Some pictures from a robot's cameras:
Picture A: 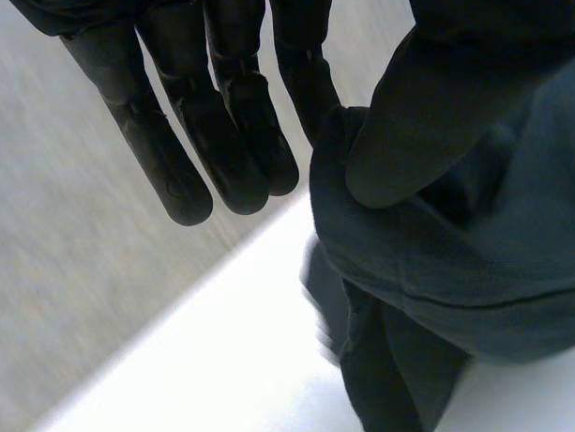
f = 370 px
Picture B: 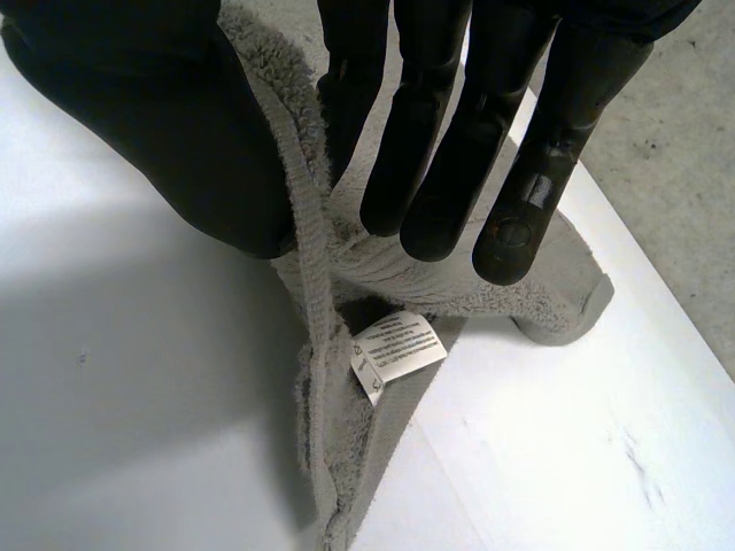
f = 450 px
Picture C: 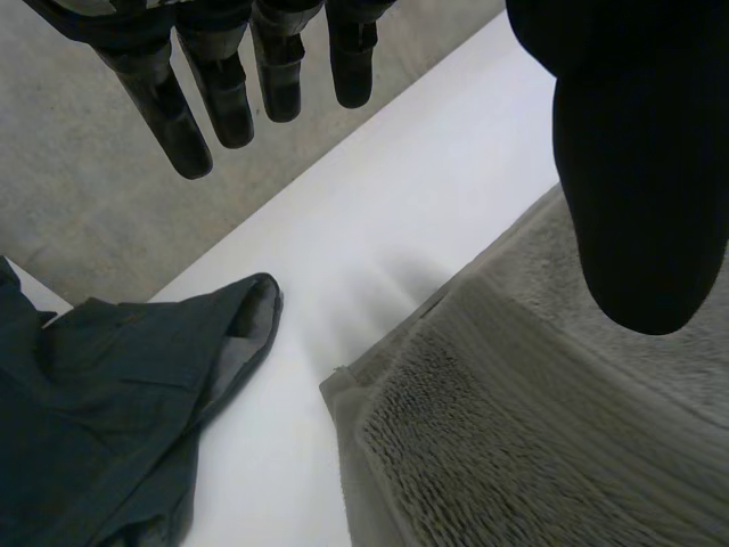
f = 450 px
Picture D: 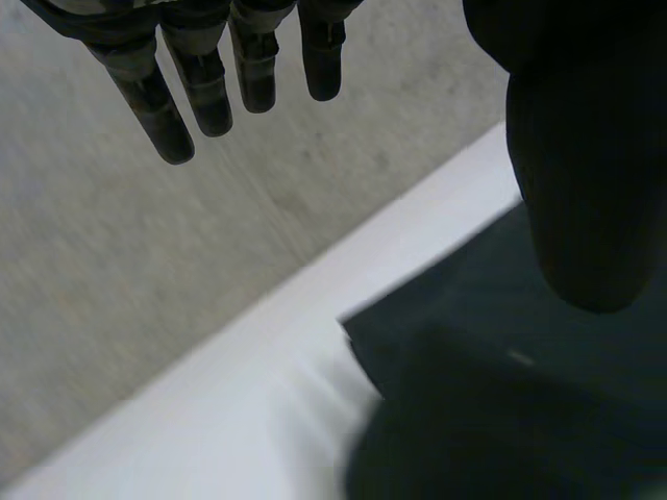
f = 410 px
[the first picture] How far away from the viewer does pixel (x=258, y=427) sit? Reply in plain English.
341 millimetres.
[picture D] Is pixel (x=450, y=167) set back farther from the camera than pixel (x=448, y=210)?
yes
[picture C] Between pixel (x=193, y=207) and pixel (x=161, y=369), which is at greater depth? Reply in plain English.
The more distant is pixel (x=193, y=207).
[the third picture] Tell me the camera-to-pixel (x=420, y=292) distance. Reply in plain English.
Looks like 262 millimetres.
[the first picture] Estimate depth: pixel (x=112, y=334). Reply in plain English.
Approximately 620 millimetres.
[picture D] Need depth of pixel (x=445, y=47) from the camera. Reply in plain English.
I'd say 747 millimetres.
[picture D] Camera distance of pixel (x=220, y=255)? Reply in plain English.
Close to 624 millimetres.
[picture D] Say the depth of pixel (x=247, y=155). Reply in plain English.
628 millimetres, roughly.
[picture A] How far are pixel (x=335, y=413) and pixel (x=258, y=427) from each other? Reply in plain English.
Approximately 80 millimetres.
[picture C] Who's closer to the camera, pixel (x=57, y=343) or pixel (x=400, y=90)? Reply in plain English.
Pixel (x=57, y=343) is the nearer one.
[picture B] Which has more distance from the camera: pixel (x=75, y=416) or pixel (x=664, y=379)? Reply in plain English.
The more distant is pixel (x=664, y=379).
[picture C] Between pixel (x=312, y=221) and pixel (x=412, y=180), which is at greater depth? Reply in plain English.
Pixel (x=312, y=221) is further away.
